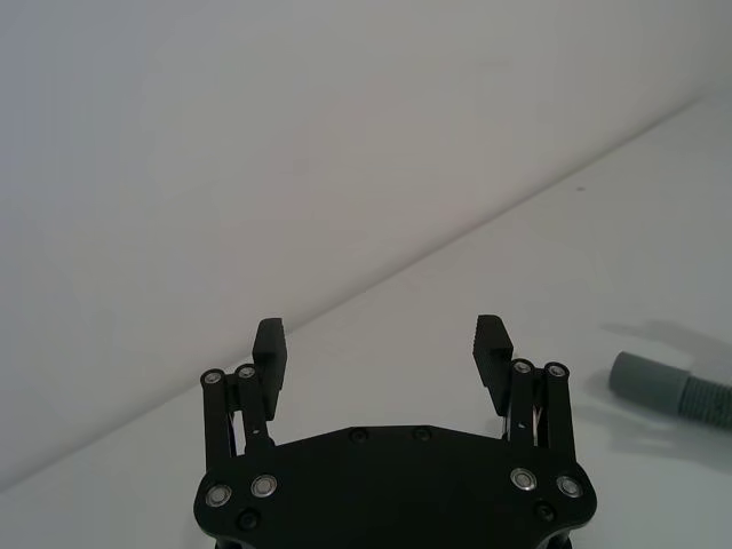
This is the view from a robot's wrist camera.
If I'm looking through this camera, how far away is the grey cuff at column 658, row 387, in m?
That's 0.262 metres.
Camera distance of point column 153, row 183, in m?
0.300 metres or so.
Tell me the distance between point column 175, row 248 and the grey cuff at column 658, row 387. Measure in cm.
Estimated: 32.5 centimetres.
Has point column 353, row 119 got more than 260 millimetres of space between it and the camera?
Yes
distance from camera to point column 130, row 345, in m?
Approximately 0.338 metres.
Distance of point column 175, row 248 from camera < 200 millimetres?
No
